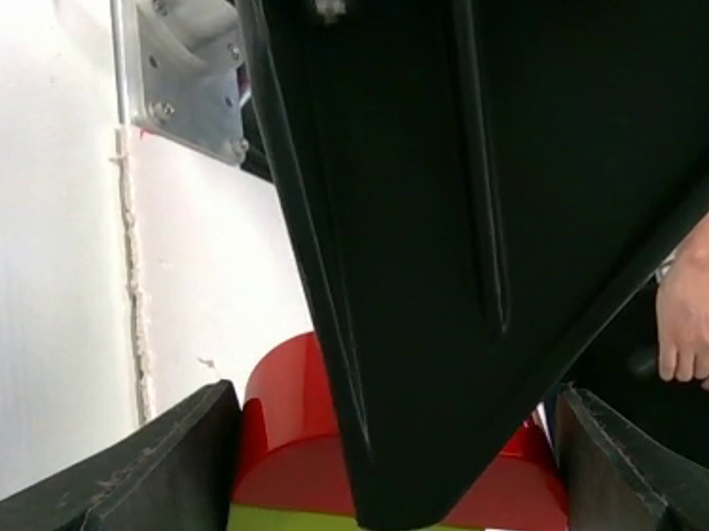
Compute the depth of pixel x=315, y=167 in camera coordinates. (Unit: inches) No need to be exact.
4
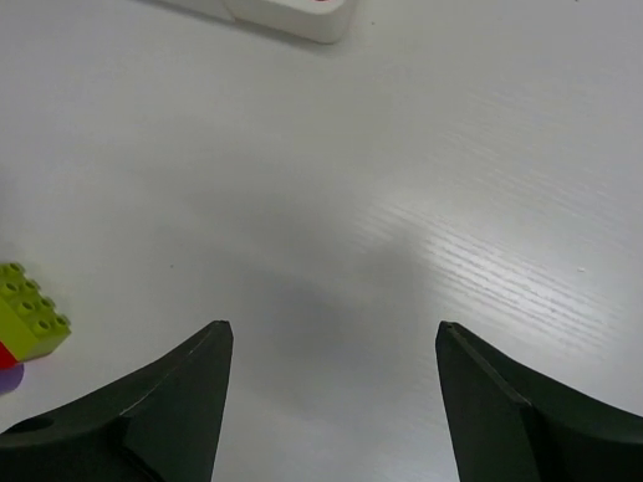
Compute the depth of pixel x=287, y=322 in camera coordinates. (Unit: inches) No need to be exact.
12
